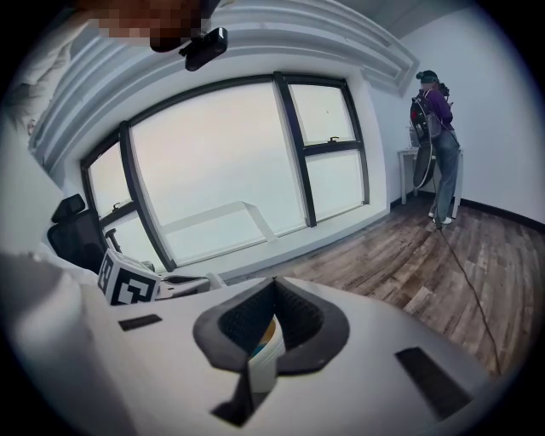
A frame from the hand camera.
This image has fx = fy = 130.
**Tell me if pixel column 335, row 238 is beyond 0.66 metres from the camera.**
Yes

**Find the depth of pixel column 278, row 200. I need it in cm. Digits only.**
132.8

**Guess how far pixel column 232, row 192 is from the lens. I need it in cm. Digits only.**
120.4

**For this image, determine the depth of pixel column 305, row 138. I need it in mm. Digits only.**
1212

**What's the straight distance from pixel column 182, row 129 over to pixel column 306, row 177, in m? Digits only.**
1.326

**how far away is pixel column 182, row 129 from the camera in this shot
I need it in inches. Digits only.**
37.1

